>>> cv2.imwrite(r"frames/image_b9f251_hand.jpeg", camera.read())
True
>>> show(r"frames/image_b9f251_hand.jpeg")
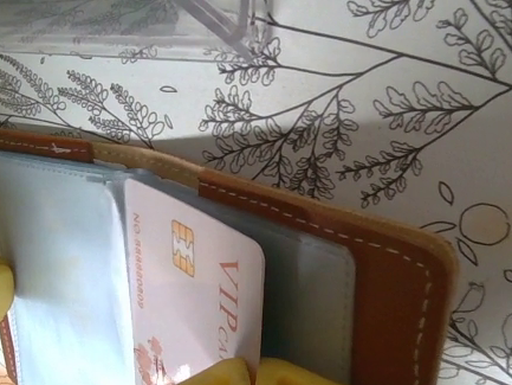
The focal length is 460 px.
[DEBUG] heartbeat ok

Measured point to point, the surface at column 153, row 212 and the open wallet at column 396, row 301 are 5.9 centimetres apart.
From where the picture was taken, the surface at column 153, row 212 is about 11.1 centimetres away.
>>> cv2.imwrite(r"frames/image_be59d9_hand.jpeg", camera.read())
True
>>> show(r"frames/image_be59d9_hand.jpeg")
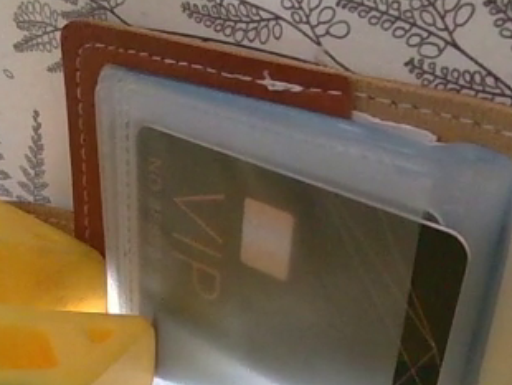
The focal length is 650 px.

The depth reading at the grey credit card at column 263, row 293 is 9.9 centimetres.
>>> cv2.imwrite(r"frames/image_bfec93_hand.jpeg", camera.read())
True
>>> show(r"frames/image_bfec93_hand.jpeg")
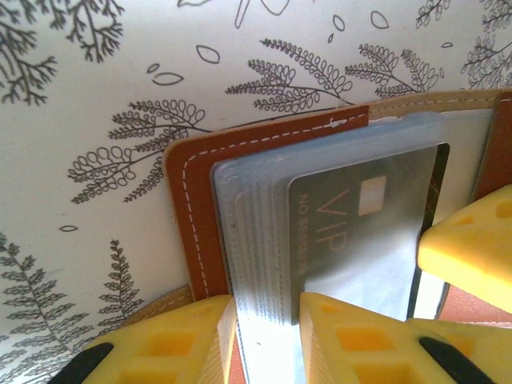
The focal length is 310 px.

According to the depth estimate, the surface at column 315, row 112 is 8.4 centimetres from the camera.
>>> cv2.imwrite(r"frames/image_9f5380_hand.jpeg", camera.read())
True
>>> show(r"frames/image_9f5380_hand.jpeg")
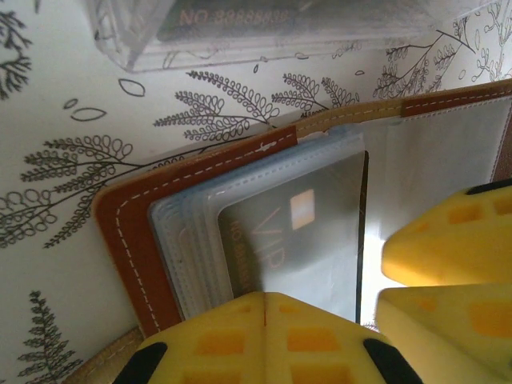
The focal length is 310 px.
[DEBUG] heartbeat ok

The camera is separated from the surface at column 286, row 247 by 9.3 centimetres.
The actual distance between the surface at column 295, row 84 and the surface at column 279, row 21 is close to 1.7 centimetres.
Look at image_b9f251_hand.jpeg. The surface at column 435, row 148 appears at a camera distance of 9.2 centimetres.
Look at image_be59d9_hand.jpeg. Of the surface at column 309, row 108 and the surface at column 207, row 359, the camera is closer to the surface at column 309, row 108.
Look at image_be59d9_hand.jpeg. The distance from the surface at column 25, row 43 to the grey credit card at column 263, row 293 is 7.2 centimetres.
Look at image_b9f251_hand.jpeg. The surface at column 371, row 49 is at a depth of 9.2 centimetres.
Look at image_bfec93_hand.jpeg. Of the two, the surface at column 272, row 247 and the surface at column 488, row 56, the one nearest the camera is the surface at column 272, row 247.
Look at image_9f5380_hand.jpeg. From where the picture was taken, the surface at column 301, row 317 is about 7.3 centimetres away.
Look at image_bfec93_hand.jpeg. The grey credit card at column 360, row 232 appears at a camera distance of 9.4 centimetres.
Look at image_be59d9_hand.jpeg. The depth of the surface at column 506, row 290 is 8.1 centimetres.
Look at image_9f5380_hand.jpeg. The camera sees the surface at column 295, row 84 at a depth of 9.0 centimetres.
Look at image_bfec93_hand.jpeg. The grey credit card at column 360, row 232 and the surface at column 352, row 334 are 3.2 centimetres apart.
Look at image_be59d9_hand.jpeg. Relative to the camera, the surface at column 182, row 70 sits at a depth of 10.3 centimetres.
